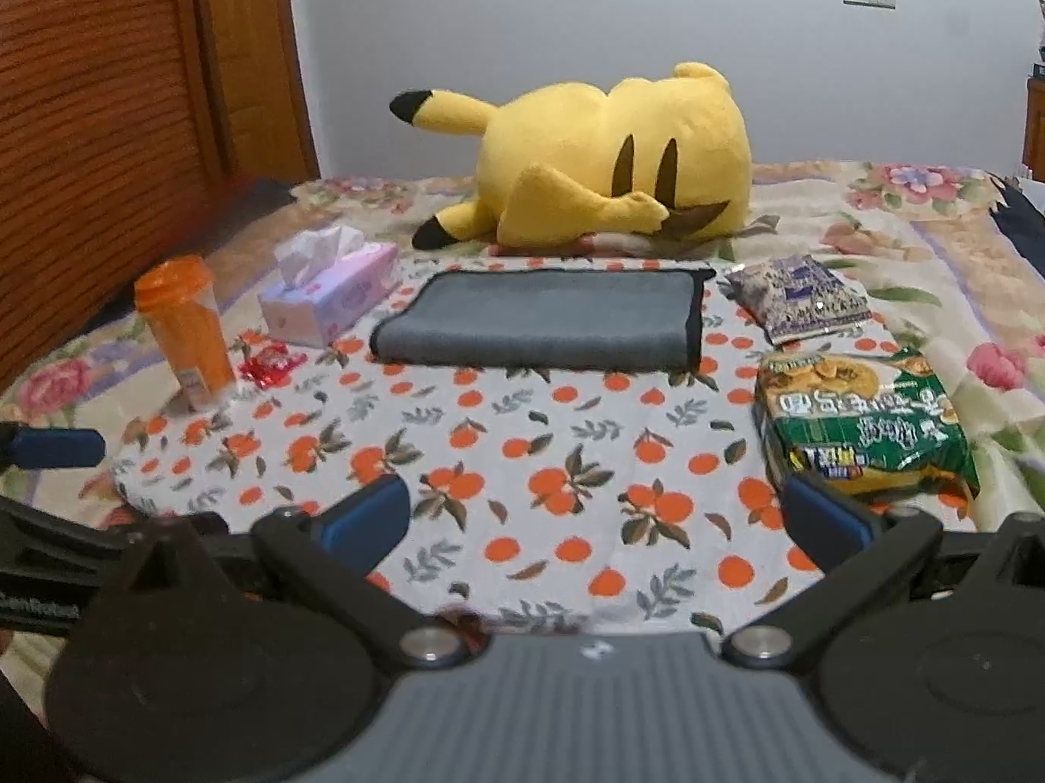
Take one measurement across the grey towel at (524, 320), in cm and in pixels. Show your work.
Physical span ≈ 30.7 cm
Opposite edges: (384, 320), (701, 320)
Apparent span = 701 - 384 = 317 px
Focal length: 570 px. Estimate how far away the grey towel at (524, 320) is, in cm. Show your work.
Depth = focal length · physical span / apparent span = 570 · 30.7 / 317 = 55.2 cm
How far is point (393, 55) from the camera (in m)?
1.710
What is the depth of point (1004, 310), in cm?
54.9
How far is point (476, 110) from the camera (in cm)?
75.1
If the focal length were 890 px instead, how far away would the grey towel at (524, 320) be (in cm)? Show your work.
Depth = focal length · physical span / apparent span = 890 · 30.7 / 317 = 86.2 cm
